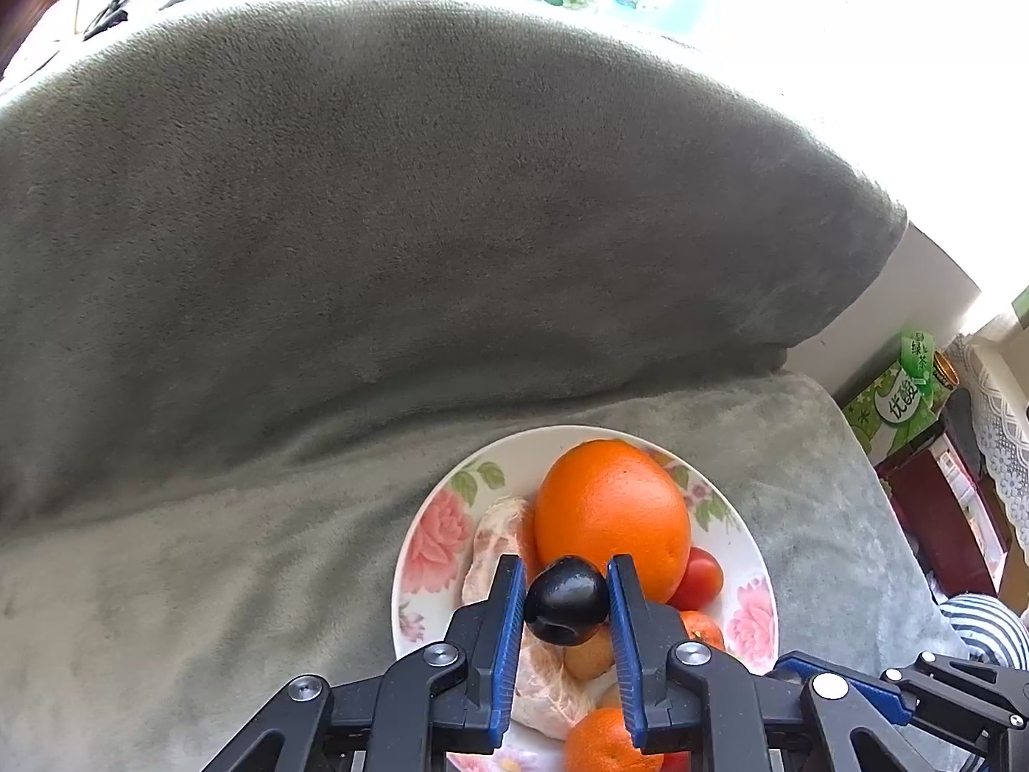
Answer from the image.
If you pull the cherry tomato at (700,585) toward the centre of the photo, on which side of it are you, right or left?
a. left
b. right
a
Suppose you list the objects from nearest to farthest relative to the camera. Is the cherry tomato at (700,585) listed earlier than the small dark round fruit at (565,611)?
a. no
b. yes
a
